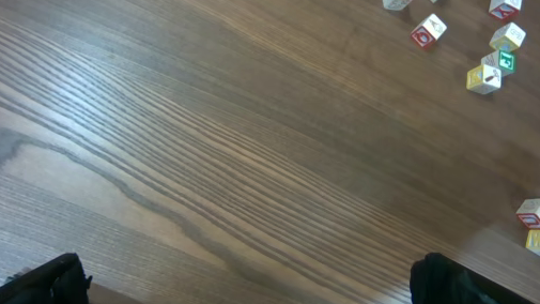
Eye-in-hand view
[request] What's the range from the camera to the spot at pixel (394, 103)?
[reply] approximately 48.6 cm
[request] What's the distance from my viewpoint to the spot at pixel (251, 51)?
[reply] approximately 44.8 cm
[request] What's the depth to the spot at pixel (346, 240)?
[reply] approximately 43.2 cm
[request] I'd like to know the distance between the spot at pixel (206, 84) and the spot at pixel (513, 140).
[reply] approximately 45.4 cm
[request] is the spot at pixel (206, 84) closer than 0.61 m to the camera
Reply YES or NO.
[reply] YES
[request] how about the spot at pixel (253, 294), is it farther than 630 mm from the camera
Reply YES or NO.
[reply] NO
